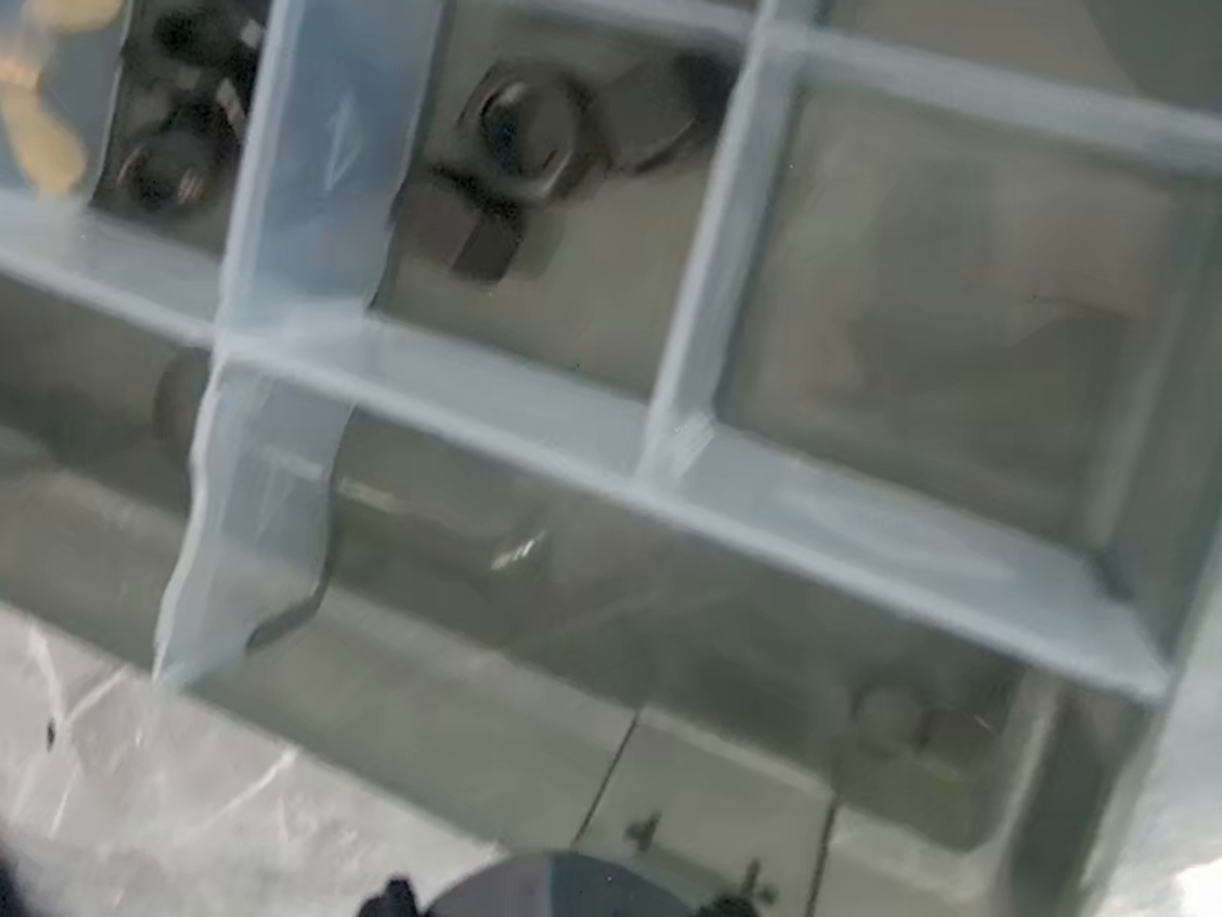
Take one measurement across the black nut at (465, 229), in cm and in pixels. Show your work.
Real size: about 2.3 cm
Edges: (401, 192), (514, 258)
Size in the image = sqrt((514 - 401)^2 + (258 - 192)^2) = 131 px
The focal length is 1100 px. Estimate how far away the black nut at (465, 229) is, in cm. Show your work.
Depth = focal length * real size / size in the image = 1100 * 2.3 / 131 = 19.3 cm
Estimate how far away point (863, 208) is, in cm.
20.0
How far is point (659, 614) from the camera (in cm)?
21.9
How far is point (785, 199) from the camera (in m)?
0.204
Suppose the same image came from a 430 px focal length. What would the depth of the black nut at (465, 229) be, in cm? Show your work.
Depth = focal length * real size / size in the image = 430 * 2.3 / 131 = 7.5 cm
